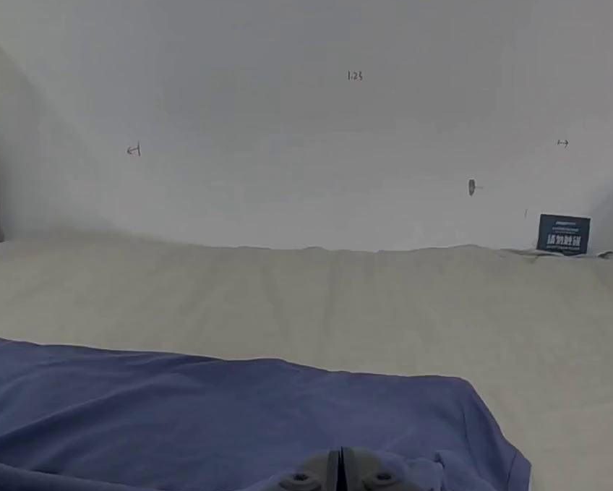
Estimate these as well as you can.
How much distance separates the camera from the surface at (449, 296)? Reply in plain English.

From the viewpoint of this photo, the surface at (449, 296) is 709 mm away.

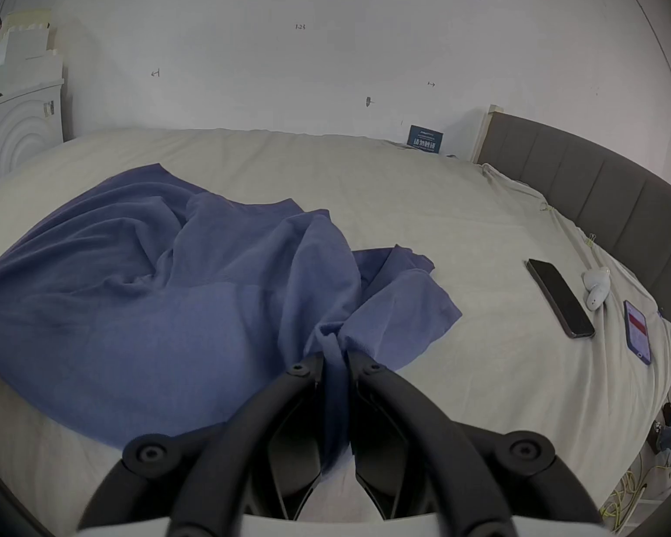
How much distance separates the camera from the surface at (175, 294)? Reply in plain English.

From the viewpoint of this photo, the surface at (175, 294) is 176 mm away.

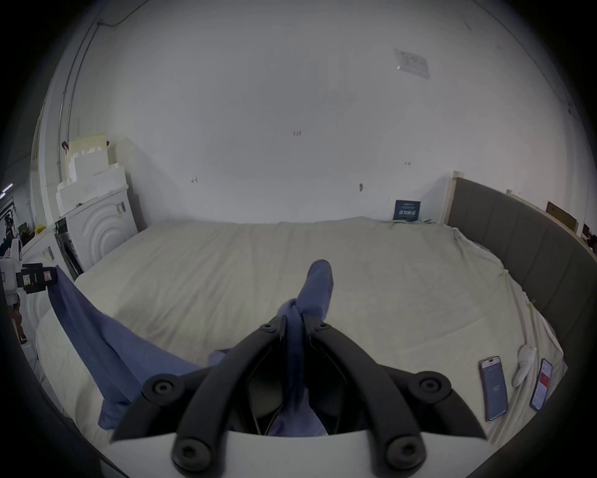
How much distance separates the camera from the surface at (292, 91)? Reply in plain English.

From the viewpoint of this photo, the surface at (292, 91) is 691 mm away.

